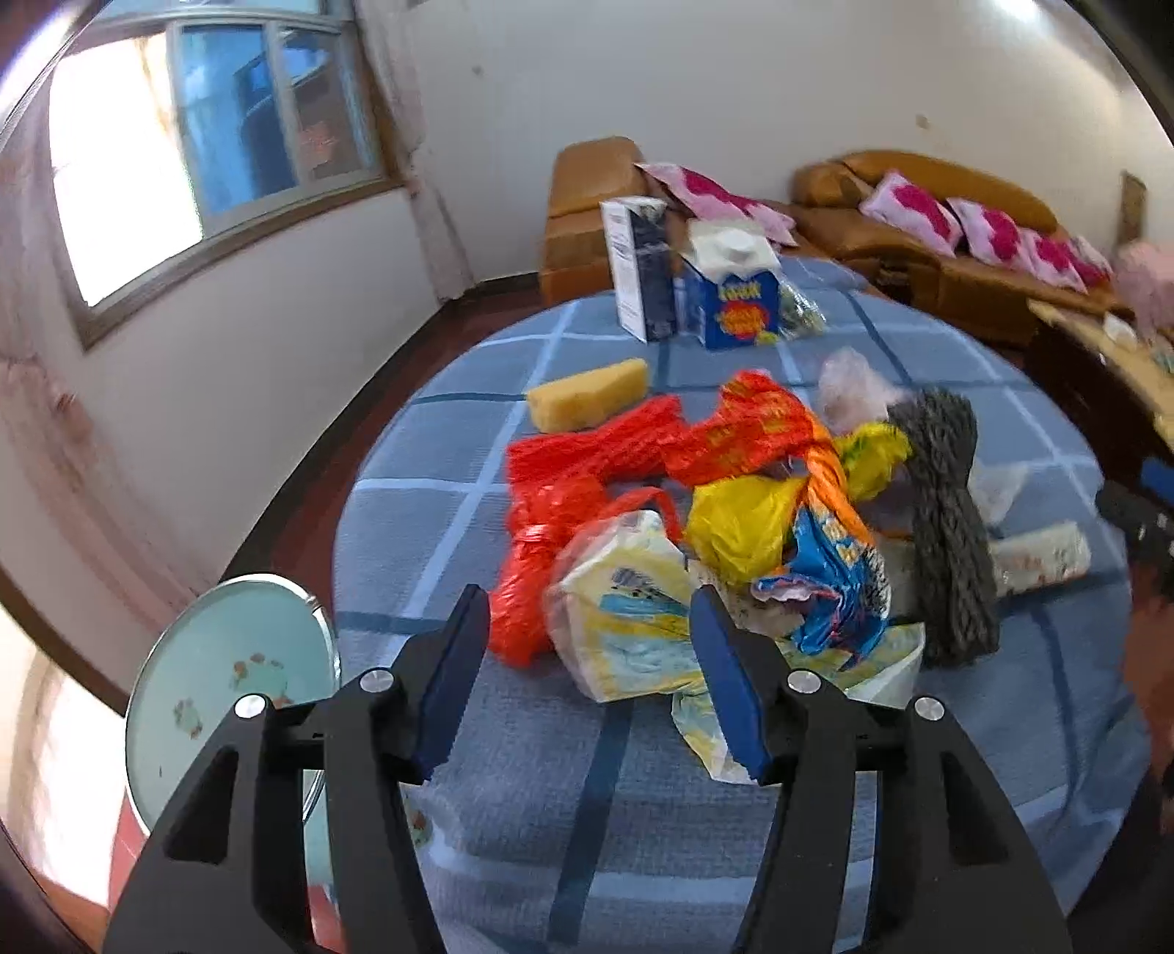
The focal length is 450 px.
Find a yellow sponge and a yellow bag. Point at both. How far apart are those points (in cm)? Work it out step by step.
Yellow sponge: pixel (588, 393), depth ~ 29.4 cm
Yellow bag: pixel (742, 514), depth ~ 17.0 cm
Difference across the image ~ 9.3 cm
Depth difference = 29.4 - 17.0 = 12.4 cm
Straight-line distance = sqrt(difference across the image**2 + depth difference**2) = sqrt(9.3**2 + 12.4**2) = 15.5 cm
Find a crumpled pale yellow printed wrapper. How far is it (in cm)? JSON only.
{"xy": [632, 624], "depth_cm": 14.6}
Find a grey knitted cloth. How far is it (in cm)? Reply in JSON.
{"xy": [947, 522], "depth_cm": 14.2}
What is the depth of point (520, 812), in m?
0.124
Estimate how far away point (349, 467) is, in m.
1.480
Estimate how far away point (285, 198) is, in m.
1.170
